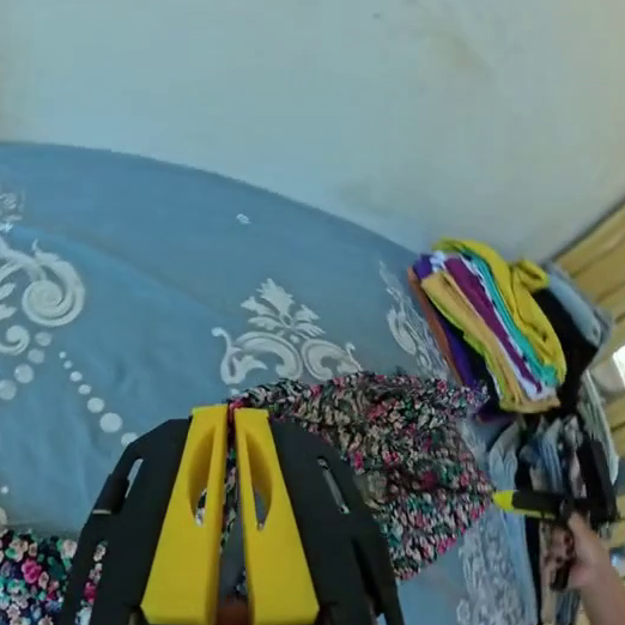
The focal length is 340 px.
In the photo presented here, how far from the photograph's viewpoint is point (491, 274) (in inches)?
27.82

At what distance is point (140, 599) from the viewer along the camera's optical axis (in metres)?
0.042

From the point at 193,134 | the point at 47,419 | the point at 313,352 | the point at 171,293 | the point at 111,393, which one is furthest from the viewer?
the point at 193,134

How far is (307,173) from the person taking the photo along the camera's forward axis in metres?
0.699

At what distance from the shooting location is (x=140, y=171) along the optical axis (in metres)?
0.480

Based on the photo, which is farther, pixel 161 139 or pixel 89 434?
pixel 161 139

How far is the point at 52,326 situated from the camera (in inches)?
9.85

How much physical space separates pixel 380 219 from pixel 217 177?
44.5cm

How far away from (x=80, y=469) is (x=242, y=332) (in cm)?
23.7

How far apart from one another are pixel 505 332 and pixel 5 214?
2.767 ft

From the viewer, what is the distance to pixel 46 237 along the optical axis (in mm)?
304

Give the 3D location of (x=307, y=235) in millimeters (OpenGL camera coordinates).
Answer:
(-7, 146, -648)

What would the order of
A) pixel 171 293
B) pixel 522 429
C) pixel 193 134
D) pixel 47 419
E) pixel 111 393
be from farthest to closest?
pixel 522 429 → pixel 193 134 → pixel 171 293 → pixel 111 393 → pixel 47 419

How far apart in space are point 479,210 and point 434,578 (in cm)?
95.1

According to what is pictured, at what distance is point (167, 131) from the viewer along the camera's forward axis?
511mm

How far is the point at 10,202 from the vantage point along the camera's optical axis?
0.994 ft

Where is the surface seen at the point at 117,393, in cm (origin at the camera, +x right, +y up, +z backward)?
(-16.9, -6.3, -25.2)

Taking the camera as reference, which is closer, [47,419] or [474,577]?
[47,419]

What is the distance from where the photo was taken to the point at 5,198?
0.303 meters

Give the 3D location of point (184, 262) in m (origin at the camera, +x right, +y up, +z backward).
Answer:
(-0.154, 0.068, -0.405)

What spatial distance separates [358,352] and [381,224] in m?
0.492

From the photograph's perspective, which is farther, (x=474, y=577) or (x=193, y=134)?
(x=193, y=134)

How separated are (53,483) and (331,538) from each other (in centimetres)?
23.2
